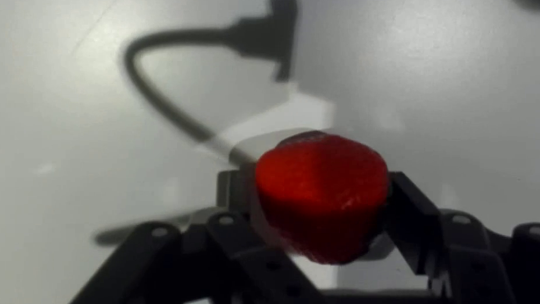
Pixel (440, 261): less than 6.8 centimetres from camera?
No
